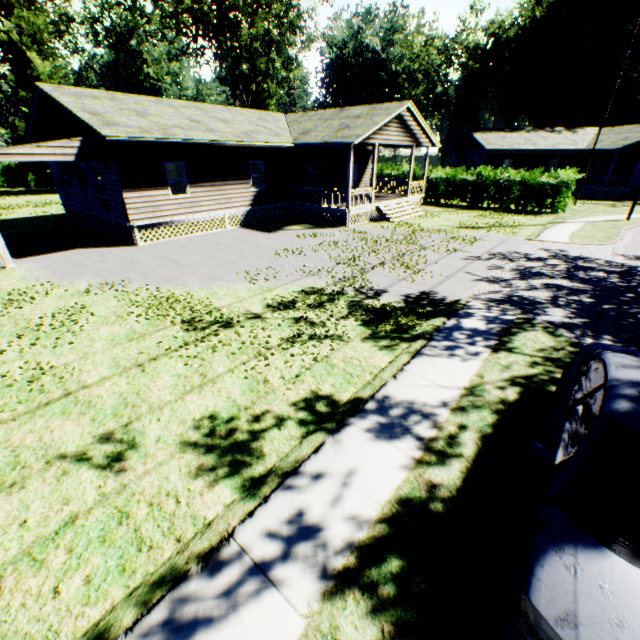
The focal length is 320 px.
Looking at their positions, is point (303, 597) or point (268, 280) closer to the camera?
point (303, 597)

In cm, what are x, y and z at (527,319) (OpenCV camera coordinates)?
(528, -1, 814)

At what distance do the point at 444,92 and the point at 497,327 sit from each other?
5607cm

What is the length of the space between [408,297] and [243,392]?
19.6 ft

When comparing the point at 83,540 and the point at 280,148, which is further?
the point at 280,148

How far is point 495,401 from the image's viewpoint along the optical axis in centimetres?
542

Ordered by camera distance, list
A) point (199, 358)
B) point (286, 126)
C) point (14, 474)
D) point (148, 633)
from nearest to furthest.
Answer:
point (148, 633)
point (14, 474)
point (199, 358)
point (286, 126)

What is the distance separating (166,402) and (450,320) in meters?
6.64

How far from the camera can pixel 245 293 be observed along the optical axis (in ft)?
32.7

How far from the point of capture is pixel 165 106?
57.2 feet

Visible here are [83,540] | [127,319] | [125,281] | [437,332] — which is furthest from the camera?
[125,281]

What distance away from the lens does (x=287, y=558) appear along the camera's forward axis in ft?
10.8

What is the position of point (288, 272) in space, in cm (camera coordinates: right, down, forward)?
(-116, -174, 1175)

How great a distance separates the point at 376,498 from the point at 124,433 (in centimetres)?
386

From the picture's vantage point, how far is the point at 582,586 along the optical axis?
2.31 metres

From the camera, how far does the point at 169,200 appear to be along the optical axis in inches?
613

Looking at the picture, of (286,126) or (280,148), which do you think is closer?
(280,148)

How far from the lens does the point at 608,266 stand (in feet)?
40.4

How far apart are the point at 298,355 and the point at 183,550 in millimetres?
3973

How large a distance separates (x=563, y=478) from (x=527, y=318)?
631cm

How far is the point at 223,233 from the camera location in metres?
17.7

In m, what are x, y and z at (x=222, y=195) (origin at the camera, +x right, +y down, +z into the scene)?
(-5.37, -6.86, 17.64)

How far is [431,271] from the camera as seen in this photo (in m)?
11.7
